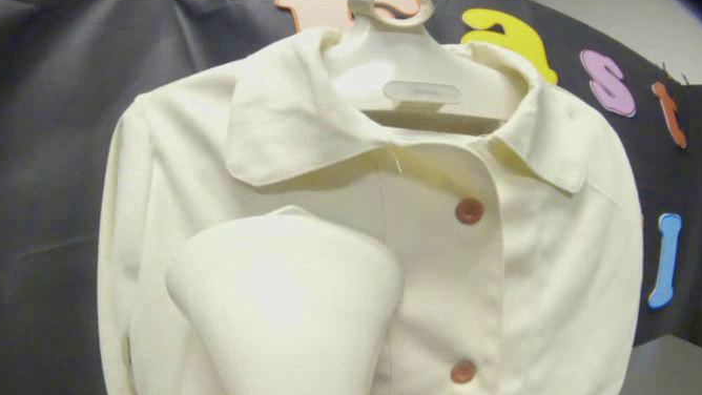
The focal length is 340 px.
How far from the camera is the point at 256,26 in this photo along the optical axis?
1.780ft

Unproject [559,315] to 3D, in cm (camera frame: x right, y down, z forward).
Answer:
(13.6, 7.5, 17.2)

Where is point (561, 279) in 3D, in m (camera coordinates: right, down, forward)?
(0.135, 0.050, 0.177)

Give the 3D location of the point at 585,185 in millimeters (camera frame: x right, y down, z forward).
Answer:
(164, -21, 195)

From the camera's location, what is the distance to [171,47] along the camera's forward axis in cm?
48.7

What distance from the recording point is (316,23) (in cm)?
55.7

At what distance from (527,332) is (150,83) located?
0.580 m

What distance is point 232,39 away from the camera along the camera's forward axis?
1.759 feet

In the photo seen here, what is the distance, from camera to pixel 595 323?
178mm

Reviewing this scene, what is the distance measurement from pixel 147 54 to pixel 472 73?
502 mm

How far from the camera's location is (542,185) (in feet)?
0.607

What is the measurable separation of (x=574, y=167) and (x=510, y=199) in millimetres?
71

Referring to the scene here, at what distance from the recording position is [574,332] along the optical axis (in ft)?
0.572

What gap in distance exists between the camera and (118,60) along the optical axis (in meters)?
0.380

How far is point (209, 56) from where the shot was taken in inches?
20.88

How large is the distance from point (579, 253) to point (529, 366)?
8.8 centimetres

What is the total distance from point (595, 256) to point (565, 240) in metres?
0.033
